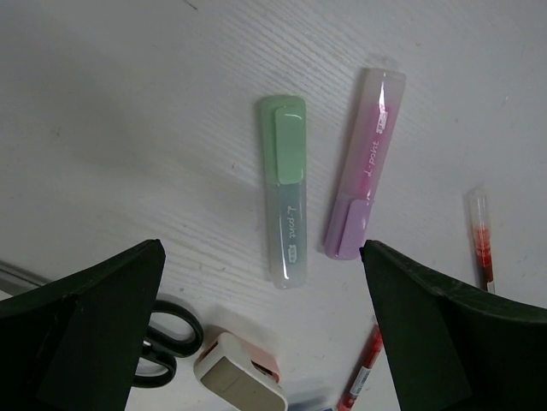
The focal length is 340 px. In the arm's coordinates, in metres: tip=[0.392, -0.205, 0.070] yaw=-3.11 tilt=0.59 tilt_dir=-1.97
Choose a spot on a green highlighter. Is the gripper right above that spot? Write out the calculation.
Green highlighter: pixel (286, 201)
Where the gripper would land: (241, 207)
Error right in the image ~ 0.026 m
Error up in the image ~ 0.002 m
Image right, in the arm's axes = (cos(yaw), sin(yaw)) = (cos(-3.11), sin(-3.11)) = (-1.000, -0.032)
Image up, in the arm's axes = (-sin(yaw), cos(yaw)) = (0.032, -1.000)
Move = error right * image right + error up * image up = 0.026 * (-1.000, -0.032) + 0.002 * (0.032, -1.000) = (-0.026, -0.003) m
New position = tip + move = (0.392, -0.205) + (-0.026, -0.003) = (0.366, -0.208) m
Distance to move = sqrt((-0.026)**2 + (-0.003)**2) = 0.026 m
Lined up (within 0.02 m)? 0.026 >= 0.02, so no
